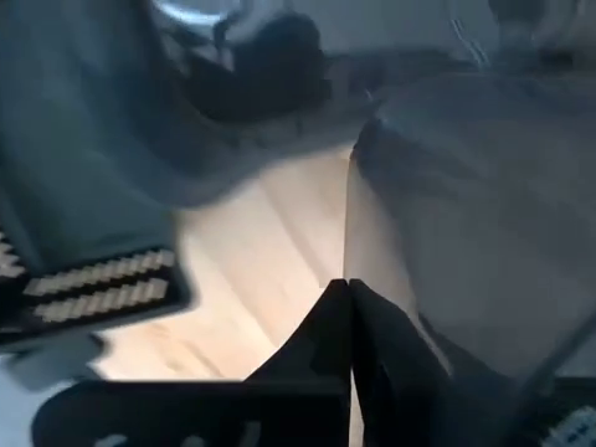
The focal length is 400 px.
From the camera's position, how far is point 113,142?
0.20 metres

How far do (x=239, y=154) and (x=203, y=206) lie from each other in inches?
1.36

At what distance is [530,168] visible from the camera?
0.21 metres

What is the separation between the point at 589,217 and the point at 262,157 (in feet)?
0.59

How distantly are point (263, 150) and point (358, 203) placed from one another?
60mm

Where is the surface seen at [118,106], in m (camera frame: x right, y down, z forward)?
(-0.084, -0.055, 0.192)

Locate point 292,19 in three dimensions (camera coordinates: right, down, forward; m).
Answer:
(-0.002, -0.094, 0.185)

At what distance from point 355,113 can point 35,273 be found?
0.18 m

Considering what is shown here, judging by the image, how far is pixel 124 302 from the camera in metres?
0.18

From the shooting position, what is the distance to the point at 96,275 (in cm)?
20.3

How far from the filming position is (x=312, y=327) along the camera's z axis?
7.5 cm

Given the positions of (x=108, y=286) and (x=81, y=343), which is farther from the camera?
(x=81, y=343)

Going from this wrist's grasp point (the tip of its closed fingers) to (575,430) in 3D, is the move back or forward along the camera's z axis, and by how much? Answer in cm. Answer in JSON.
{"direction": "back", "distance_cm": 7.4}

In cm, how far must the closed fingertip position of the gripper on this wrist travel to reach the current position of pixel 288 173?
11.7

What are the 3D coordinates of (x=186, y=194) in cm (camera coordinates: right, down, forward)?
(-5.8, -1.5, 21.3)

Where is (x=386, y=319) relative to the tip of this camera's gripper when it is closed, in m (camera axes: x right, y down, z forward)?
(0.002, 0.000, -0.029)

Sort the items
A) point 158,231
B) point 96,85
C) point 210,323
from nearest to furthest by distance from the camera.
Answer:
point 96,85 → point 158,231 → point 210,323

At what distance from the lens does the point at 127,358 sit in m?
0.25

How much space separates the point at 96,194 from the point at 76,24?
78 millimetres

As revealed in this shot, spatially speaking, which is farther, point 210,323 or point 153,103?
point 210,323

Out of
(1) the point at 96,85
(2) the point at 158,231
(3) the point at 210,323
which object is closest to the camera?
(1) the point at 96,85

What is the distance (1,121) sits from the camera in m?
0.19

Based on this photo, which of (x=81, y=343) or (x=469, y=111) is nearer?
(x=469, y=111)

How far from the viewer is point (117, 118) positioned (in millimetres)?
194

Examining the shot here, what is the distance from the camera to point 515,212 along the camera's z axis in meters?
0.21

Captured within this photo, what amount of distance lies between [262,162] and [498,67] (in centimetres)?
13.0

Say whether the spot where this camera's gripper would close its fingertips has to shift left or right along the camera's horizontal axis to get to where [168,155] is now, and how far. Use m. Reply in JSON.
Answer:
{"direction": "left", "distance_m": 0.080}
